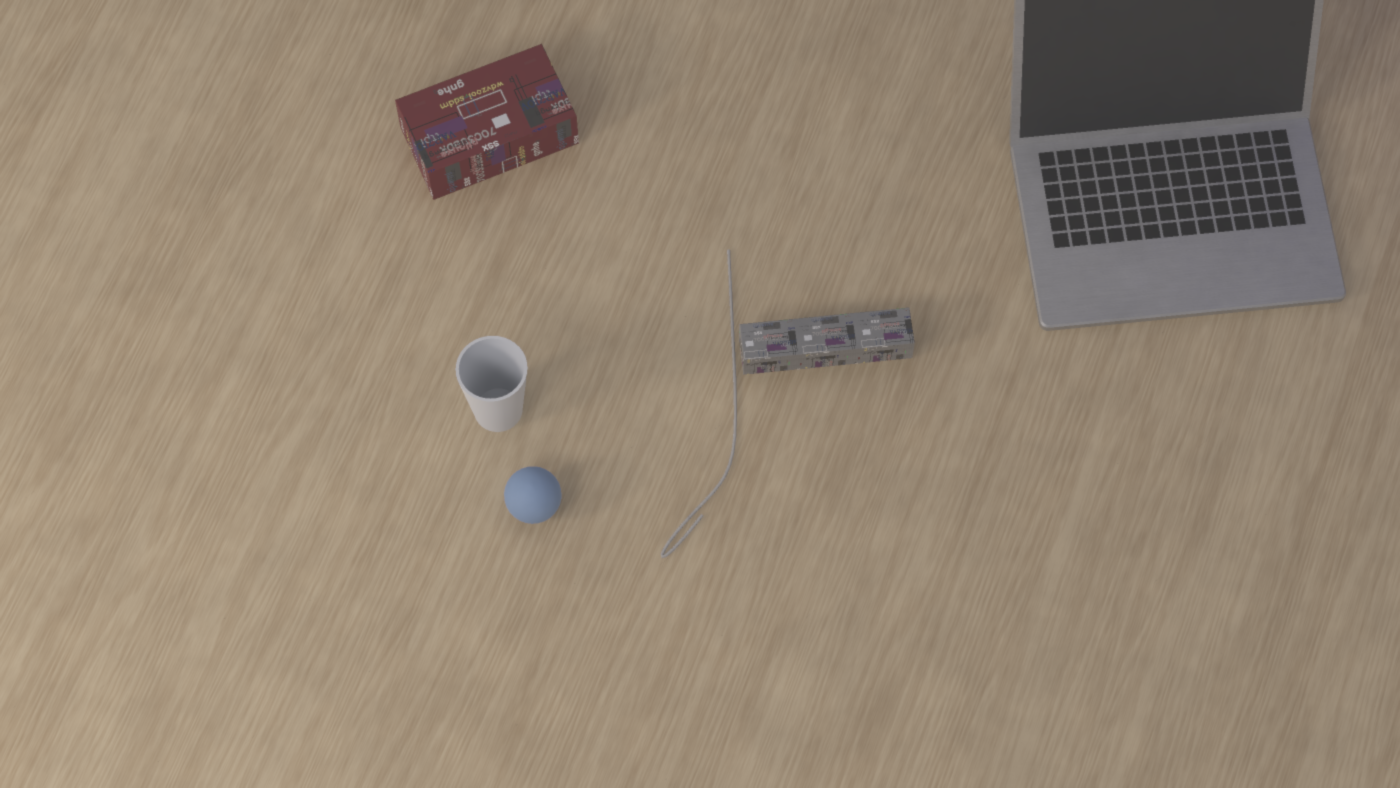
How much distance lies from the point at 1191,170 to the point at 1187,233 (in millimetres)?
74

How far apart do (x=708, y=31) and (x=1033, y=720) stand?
827mm

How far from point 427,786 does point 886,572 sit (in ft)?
1.63

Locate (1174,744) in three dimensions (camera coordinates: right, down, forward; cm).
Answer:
(45.8, 33.8, 279.5)

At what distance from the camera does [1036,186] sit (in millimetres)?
3017

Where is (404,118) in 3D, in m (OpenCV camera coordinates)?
(-0.305, -0.285, 2.991)

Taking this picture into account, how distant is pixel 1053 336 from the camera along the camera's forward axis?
9.723 feet

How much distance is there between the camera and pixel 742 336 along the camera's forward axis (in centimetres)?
292.0

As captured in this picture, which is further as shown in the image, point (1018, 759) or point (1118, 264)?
point (1118, 264)

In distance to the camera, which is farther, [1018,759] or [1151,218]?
[1151,218]

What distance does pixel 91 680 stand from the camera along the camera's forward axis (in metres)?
2.82

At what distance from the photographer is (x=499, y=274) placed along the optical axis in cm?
299.1

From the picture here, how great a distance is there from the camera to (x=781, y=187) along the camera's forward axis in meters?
3.03

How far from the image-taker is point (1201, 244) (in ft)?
9.81

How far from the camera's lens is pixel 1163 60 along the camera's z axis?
2.98 meters

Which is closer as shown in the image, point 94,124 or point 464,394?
point 464,394

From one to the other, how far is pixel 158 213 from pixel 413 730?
2.058ft

